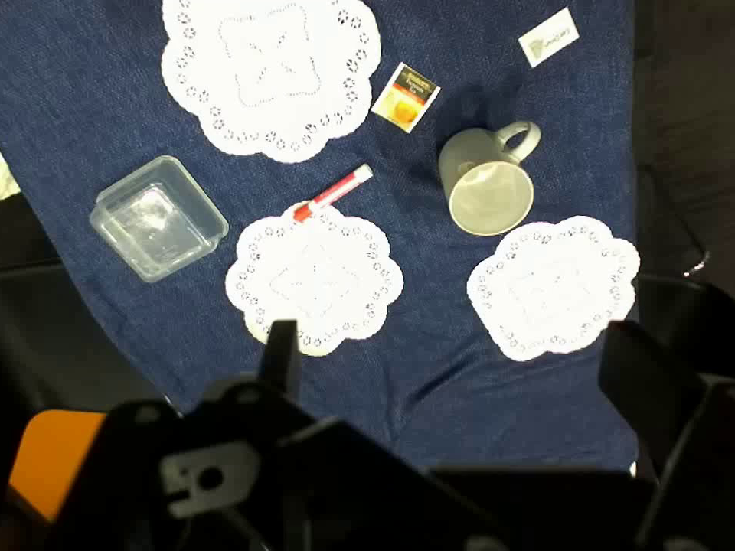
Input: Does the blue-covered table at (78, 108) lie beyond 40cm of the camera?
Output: Yes
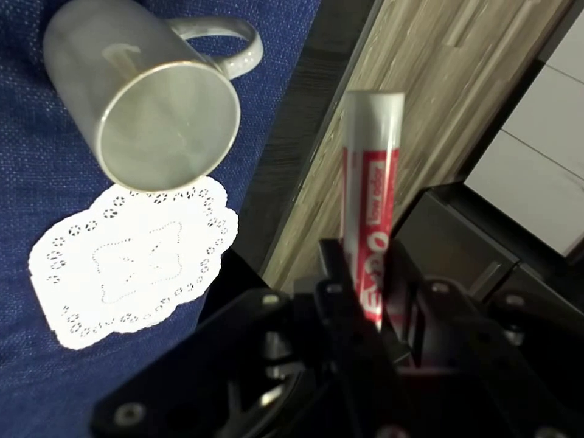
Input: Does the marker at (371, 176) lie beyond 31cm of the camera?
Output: No
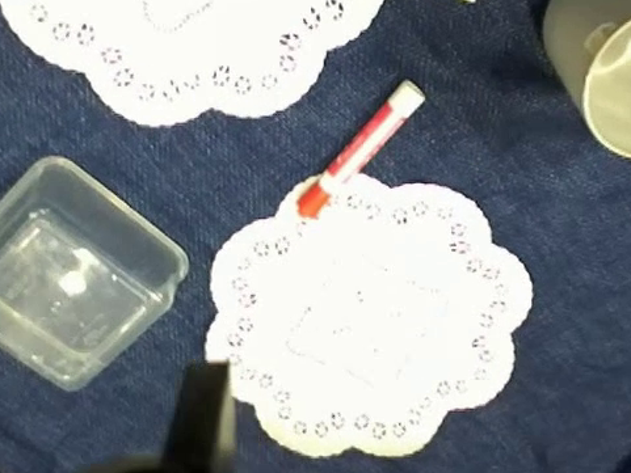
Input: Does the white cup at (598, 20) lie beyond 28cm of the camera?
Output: Yes
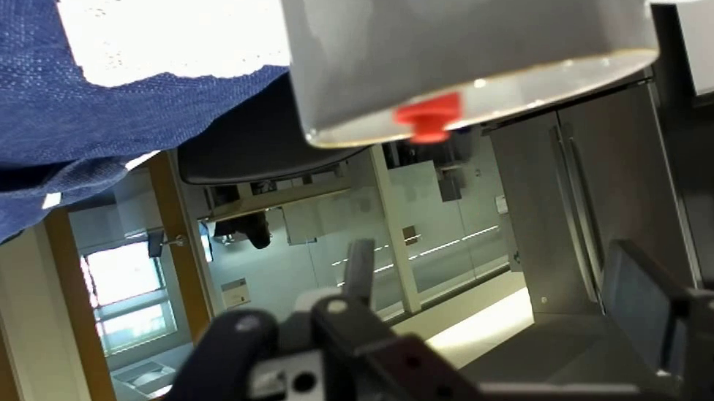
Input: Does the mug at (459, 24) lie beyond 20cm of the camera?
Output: No
